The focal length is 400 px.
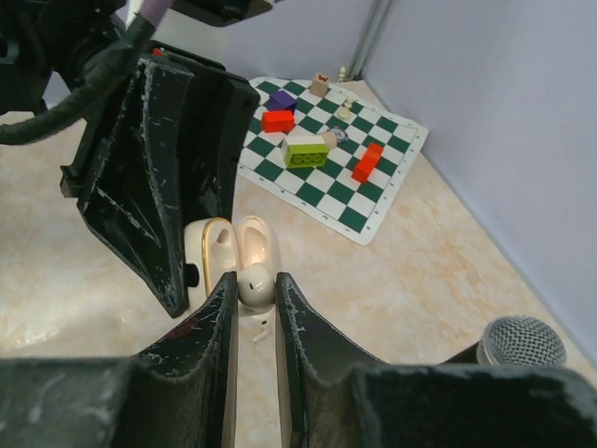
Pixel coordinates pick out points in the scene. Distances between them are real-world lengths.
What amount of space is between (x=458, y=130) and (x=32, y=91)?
0.656 m

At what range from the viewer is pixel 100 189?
0.206 metres

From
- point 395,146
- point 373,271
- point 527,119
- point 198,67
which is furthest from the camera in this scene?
point 395,146

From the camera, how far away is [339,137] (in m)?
0.717

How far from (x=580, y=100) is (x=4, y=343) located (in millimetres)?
736

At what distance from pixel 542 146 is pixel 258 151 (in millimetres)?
415

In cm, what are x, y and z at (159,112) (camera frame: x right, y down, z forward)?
(-6.4, -5.2, 18.3)

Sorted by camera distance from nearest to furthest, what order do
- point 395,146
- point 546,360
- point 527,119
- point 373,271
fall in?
point 546,360 → point 373,271 → point 527,119 → point 395,146

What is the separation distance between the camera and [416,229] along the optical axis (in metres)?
0.634

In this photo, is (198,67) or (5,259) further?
(5,259)

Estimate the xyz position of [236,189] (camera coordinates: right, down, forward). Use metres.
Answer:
(-0.092, -0.050, 0.587)

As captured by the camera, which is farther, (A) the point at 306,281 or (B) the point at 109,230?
(A) the point at 306,281

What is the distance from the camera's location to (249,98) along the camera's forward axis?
0.726ft

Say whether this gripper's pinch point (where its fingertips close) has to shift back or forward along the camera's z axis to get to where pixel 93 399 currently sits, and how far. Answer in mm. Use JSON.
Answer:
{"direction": "back", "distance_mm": 118}

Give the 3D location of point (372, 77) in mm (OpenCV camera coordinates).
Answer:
(157, -313, 874)

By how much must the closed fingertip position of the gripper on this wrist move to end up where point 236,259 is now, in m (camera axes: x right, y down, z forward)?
(-0.017, -0.003, 0.054)

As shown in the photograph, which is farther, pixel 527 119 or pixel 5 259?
pixel 527 119

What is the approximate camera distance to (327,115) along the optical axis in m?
0.750

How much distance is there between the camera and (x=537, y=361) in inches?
10.55

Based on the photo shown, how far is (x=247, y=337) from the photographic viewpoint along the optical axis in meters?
0.458

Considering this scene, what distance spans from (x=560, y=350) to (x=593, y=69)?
0.422 metres

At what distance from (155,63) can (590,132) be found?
22.51 inches

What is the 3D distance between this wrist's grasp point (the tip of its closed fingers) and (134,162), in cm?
10.3

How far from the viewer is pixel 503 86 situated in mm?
629

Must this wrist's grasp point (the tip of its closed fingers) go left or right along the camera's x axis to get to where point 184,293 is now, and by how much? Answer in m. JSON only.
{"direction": "left", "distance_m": 0.042}

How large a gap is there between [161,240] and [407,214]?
0.510 m

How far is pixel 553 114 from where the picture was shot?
0.574m
